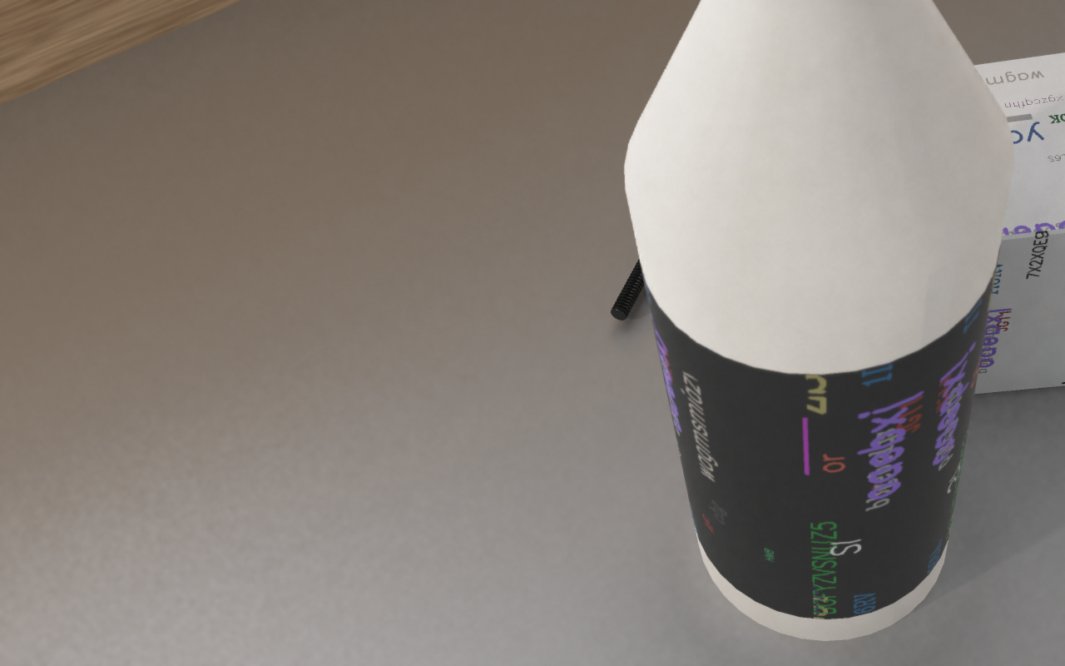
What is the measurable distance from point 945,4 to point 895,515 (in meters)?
0.26

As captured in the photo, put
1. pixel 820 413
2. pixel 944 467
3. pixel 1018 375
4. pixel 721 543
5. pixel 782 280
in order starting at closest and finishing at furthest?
pixel 782 280 → pixel 820 413 → pixel 944 467 → pixel 721 543 → pixel 1018 375

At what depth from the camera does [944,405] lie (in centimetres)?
23.2

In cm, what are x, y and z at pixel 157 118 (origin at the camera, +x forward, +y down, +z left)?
(50.5, -9.3, 16.3)

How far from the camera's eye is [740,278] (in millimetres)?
197

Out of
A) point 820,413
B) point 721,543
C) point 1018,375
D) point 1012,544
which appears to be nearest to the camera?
point 820,413

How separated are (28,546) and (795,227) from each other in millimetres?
300

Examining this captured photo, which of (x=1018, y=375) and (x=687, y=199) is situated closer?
(x=687, y=199)

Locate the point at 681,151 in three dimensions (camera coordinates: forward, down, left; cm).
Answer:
(19.7, -3.1, -2.5)

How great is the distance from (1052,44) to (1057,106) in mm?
130

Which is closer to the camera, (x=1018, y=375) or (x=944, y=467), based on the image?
(x=944, y=467)

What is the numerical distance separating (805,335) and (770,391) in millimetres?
21

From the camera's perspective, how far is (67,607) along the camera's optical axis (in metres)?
0.37

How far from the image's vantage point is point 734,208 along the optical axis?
192mm

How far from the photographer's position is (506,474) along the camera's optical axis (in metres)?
0.36

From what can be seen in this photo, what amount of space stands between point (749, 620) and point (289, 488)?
153 mm

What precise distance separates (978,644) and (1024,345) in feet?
0.28

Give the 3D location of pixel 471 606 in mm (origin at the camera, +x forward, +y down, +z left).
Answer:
(339, 80, 18)

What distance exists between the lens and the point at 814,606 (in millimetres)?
294

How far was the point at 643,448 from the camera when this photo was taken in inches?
14.10

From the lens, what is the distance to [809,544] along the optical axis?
0.874ft

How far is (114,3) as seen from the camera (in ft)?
1.71

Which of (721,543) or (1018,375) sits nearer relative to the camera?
(721,543)
